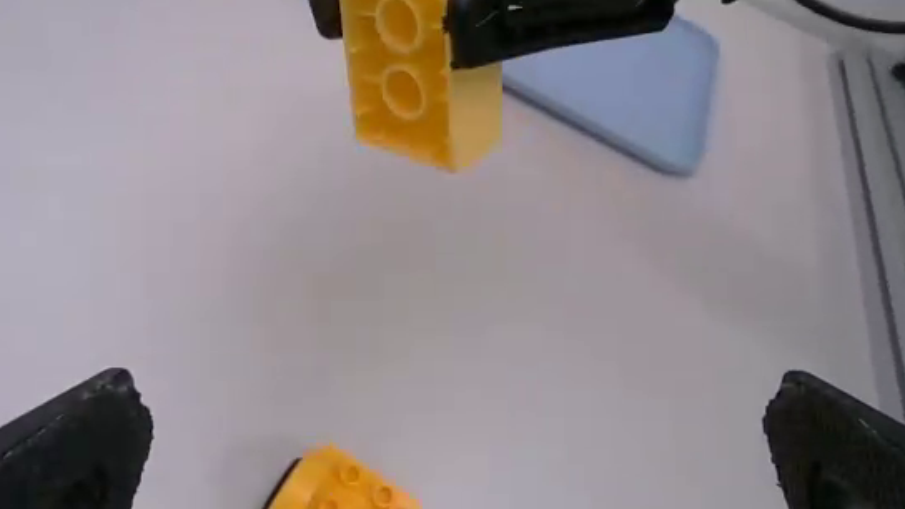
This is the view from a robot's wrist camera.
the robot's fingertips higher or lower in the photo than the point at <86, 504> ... higher
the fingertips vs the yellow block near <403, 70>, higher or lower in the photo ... lower
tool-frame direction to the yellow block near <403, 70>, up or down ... up
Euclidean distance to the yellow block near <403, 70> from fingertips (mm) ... 67
